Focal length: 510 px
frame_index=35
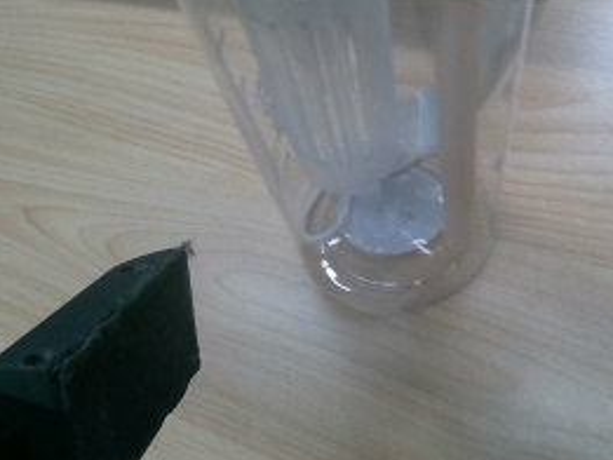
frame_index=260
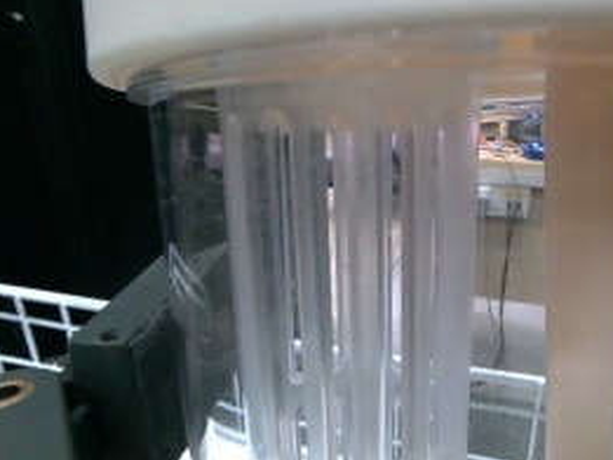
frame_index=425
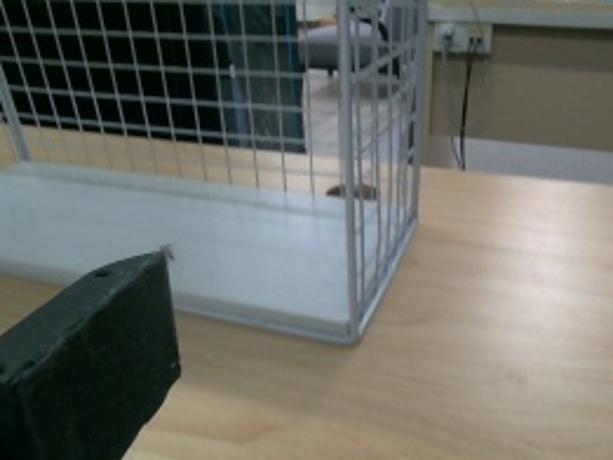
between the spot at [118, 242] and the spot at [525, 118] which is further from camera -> The spot at [525, 118] is deeper.
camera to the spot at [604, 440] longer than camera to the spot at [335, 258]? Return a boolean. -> false
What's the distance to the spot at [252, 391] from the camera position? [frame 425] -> That's 26.0 cm.
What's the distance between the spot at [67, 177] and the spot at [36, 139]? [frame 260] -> It's about 12.2 cm.
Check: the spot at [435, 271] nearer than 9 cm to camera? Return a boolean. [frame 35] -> false
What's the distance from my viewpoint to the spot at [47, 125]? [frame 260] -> Looks like 123.0 cm.
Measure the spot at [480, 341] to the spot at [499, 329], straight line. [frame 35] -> Roughly 0.7 cm in a straight line.
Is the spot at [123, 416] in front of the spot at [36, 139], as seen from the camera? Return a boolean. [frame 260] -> true
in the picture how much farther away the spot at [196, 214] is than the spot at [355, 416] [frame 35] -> About 5.6 cm.
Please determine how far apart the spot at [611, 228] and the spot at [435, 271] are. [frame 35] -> Roughly 6.2 cm.
